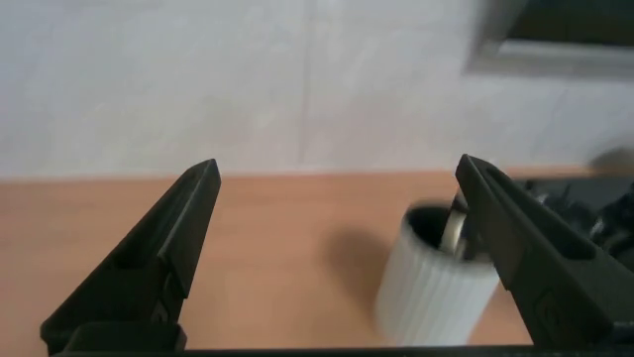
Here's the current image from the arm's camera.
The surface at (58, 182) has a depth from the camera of 72 centimetres.
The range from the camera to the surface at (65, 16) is 61 centimetres.
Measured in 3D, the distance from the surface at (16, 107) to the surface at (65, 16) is 24 centimetres.
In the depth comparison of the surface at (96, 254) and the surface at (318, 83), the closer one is the surface at (96, 254).
